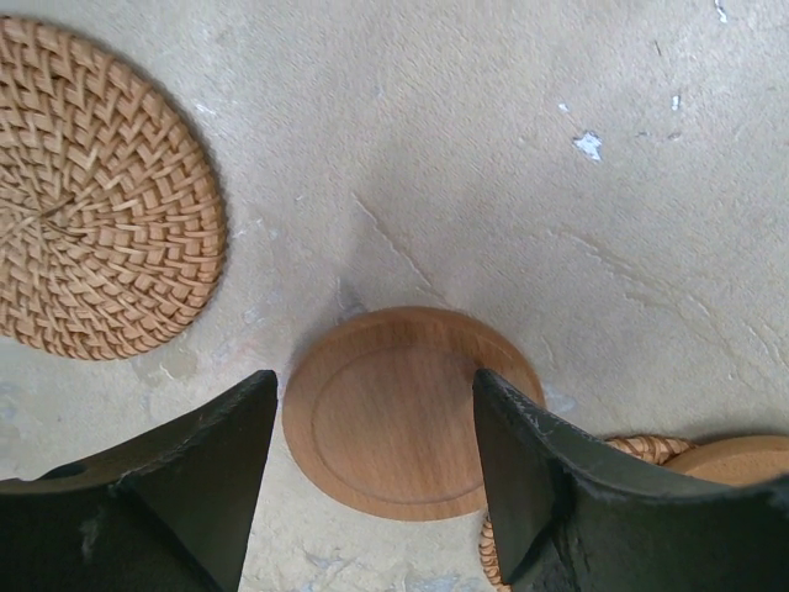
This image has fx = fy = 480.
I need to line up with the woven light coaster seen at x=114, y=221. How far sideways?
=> Left by 7.4cm.
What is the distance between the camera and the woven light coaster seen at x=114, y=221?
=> 13.7cm.
